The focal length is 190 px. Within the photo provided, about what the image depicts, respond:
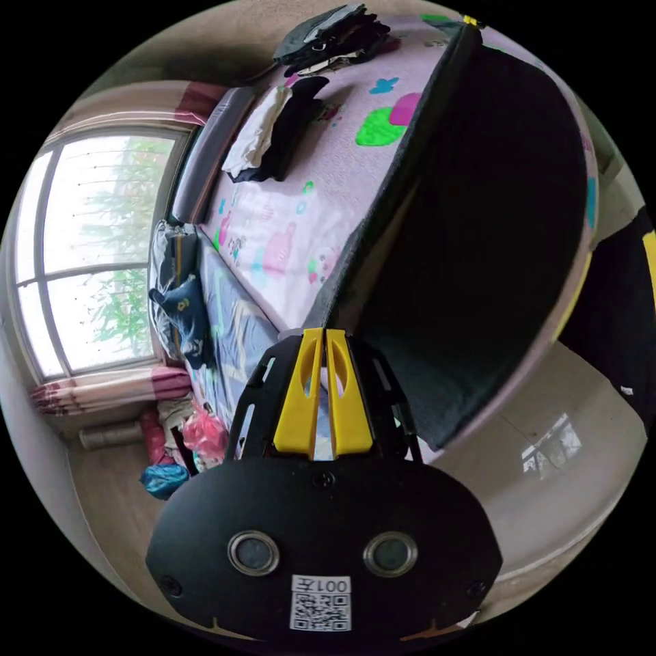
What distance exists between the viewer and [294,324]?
70.6 centimetres
